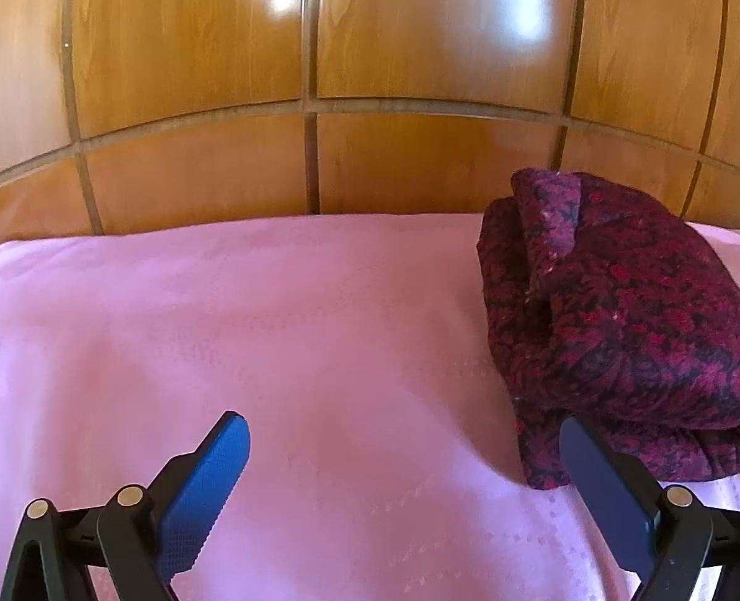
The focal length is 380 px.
Now determine: the spot at (154, 386) or the spot at (513, 538), which is farther from the camera?

the spot at (154, 386)

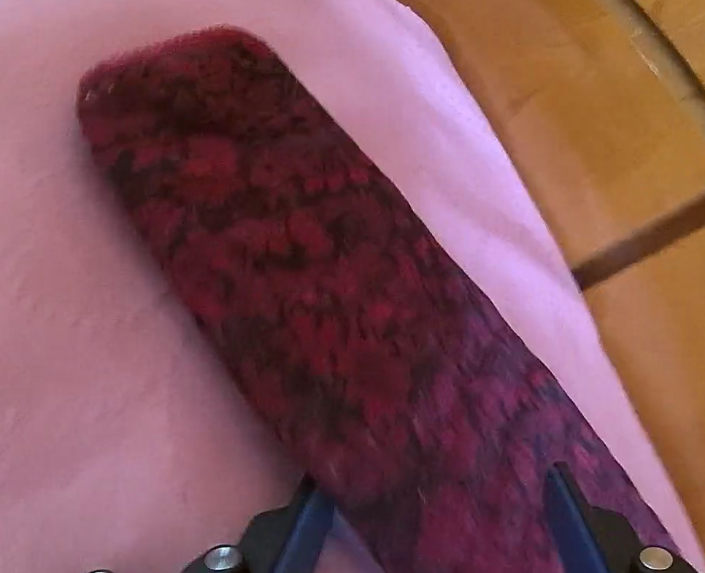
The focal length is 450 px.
Now determine: the spot at (316, 397) or the spot at (633, 122), which is farther from the camera?

the spot at (633, 122)

